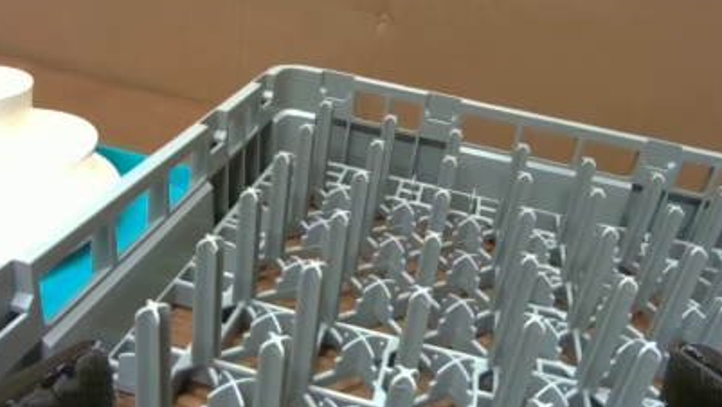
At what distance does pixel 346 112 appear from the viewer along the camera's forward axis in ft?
1.674

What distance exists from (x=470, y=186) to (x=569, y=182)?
0.083m

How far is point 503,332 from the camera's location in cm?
33.9

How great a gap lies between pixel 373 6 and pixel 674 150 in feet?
0.999

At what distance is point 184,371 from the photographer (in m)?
0.314

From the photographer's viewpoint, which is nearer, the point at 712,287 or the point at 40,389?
the point at 40,389

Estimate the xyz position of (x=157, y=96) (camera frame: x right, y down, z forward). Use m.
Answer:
(-0.233, -0.124, 0.674)

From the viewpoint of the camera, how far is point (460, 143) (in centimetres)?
48.9

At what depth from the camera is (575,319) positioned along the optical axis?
1.256 feet

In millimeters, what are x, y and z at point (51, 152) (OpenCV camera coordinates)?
(-211, -36, 407)

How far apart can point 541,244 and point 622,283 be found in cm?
16.2

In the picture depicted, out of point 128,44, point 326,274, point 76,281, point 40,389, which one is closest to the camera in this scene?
point 40,389

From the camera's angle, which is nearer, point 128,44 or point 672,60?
point 672,60

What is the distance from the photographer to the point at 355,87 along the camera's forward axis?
1.632 feet

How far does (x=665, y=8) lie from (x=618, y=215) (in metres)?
0.190

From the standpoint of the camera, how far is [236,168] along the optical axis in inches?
17.47

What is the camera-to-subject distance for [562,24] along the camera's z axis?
52.1 centimetres

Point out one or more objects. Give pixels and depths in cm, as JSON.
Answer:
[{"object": "pegs", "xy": [519, 359], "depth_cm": 27.3}]
